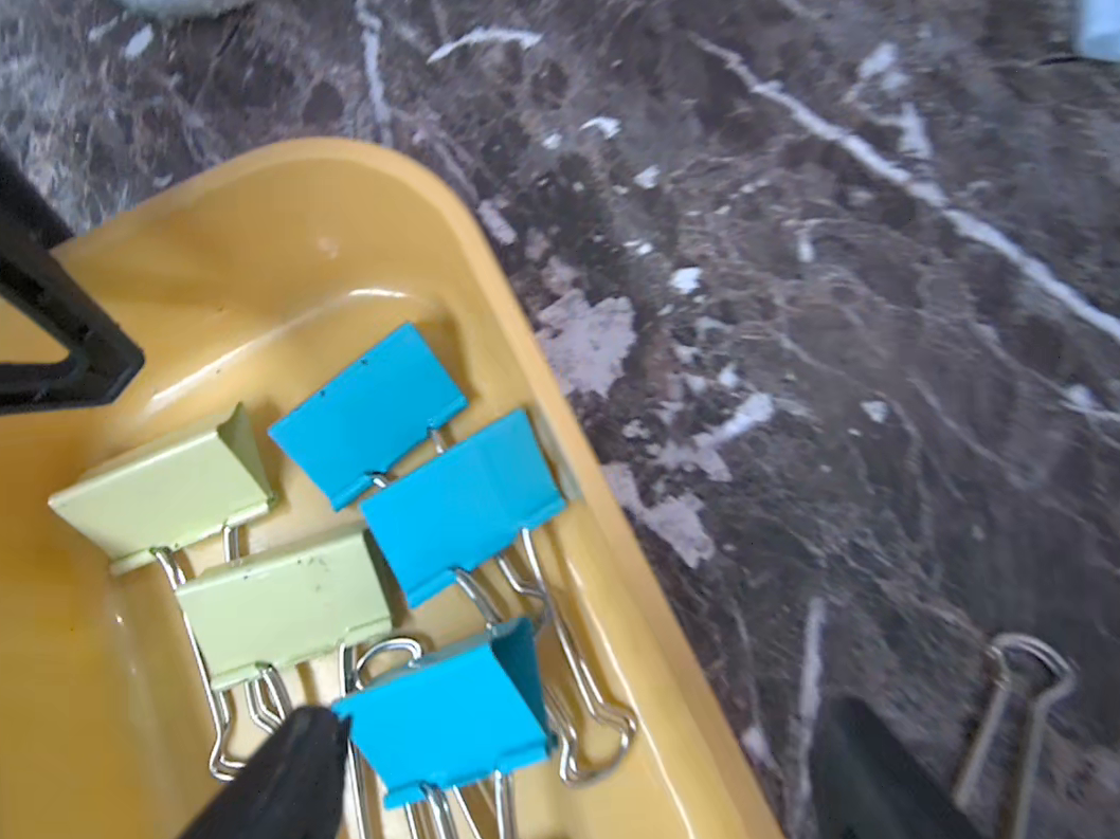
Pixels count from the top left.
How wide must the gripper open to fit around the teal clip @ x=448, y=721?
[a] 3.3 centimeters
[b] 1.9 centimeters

a

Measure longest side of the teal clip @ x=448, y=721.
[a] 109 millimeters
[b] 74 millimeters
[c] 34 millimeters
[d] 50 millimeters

d

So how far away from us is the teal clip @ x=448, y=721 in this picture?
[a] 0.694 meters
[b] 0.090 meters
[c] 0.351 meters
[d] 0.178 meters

d

